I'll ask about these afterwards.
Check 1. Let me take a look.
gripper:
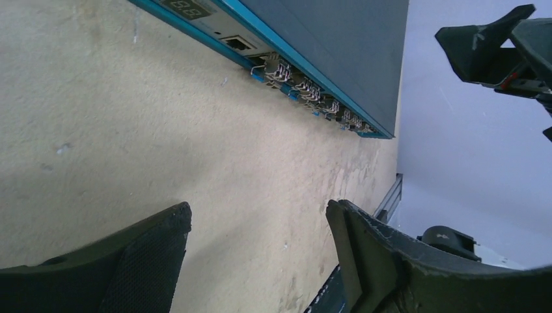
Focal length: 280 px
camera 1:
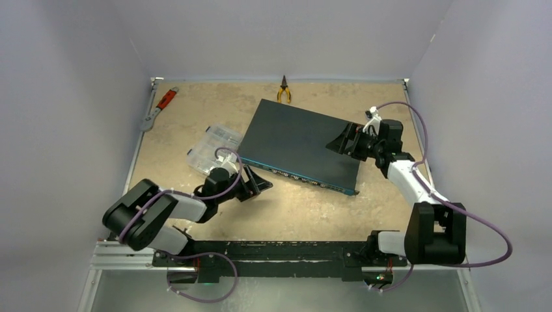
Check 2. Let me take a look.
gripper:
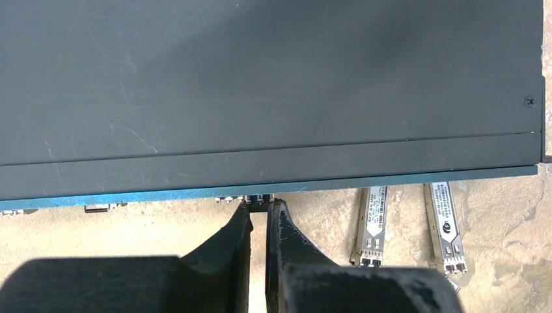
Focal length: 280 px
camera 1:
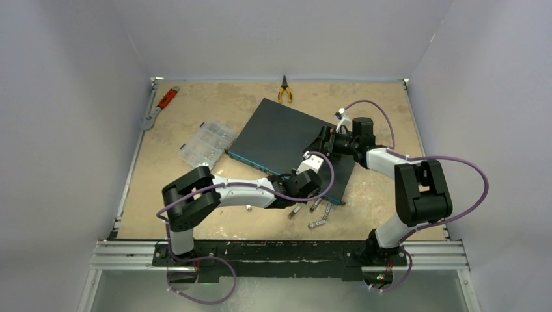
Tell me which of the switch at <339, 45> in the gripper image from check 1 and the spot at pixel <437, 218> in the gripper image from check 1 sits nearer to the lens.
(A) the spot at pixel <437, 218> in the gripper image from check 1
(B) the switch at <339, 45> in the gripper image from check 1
(B) the switch at <339, 45> in the gripper image from check 1
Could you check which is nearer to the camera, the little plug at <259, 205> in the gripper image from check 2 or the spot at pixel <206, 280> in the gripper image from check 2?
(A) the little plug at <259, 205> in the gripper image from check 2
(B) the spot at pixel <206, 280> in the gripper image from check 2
(B) the spot at pixel <206, 280> in the gripper image from check 2
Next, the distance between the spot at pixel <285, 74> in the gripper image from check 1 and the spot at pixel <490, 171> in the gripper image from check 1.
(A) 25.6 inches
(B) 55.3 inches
(A) 25.6 inches
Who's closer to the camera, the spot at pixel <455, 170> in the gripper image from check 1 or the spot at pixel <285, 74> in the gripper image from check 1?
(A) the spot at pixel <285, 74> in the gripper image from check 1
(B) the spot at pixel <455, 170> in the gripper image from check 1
(A) the spot at pixel <285, 74> in the gripper image from check 1
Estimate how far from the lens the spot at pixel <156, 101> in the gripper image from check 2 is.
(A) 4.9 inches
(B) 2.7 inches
(A) 4.9 inches
